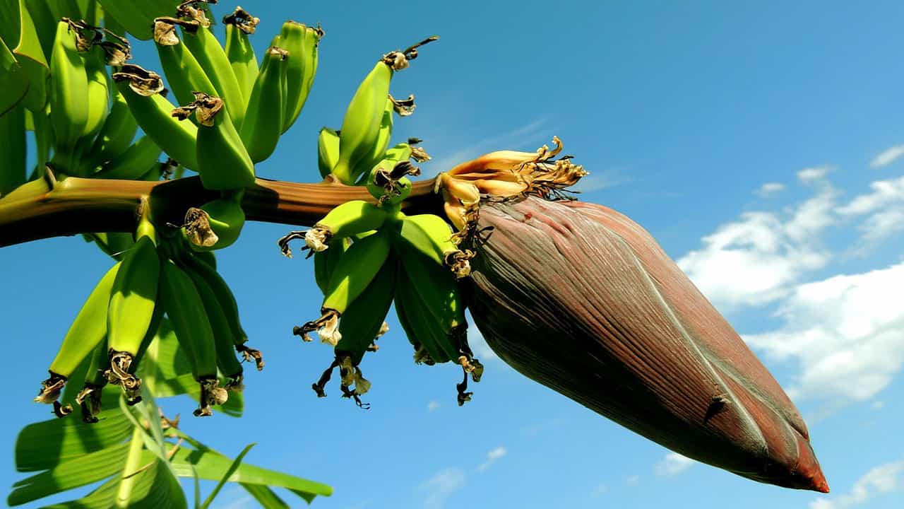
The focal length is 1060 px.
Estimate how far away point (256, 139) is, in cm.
77.3
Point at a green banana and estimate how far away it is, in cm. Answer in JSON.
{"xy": [132, 308], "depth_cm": 70.9}
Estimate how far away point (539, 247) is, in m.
0.703
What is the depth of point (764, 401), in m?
0.701
